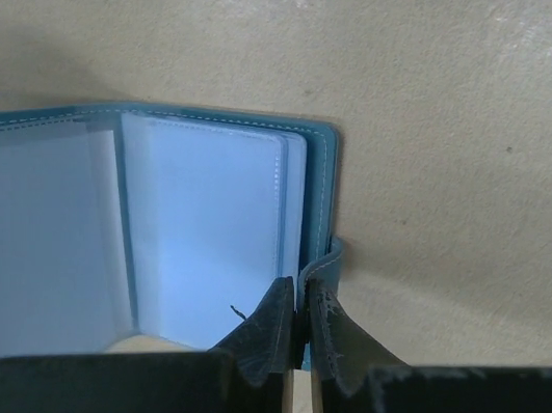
Prompt: Does the end effector need a leftward or rightward shift to align with the pale pockets at pixel [18, 228]?
Response: left

Prompt: how far in front of the tool tip is the pale pockets at pixel [18, 228], along the approach
In inches, please. Number only.
Response: 0.5

